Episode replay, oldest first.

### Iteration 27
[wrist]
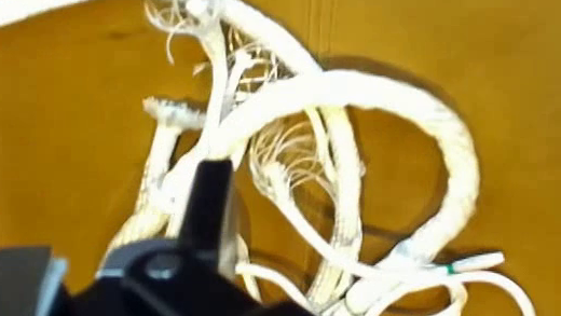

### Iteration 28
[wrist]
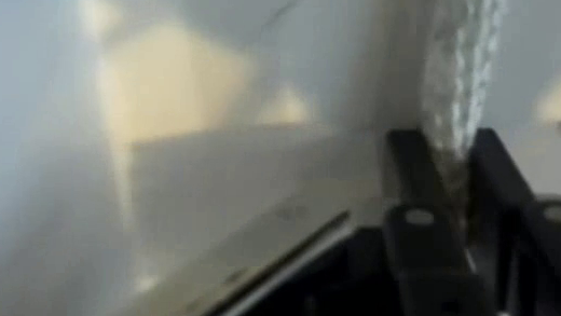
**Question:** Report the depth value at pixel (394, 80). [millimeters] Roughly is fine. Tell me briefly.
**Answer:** 174mm or so.

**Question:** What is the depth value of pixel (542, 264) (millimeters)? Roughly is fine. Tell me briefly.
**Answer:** Its depth is about 118mm.

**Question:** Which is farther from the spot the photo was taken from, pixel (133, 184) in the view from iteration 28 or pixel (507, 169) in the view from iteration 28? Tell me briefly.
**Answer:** Pixel (133, 184) in the view from iteration 28 is deeper.

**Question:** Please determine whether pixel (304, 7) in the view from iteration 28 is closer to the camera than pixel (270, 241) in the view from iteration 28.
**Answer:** no

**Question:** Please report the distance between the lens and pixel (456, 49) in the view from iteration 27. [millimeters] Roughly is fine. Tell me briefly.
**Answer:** Maybe 419mm.

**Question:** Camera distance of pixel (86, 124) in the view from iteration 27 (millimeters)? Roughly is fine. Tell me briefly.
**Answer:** It's about 453mm away.

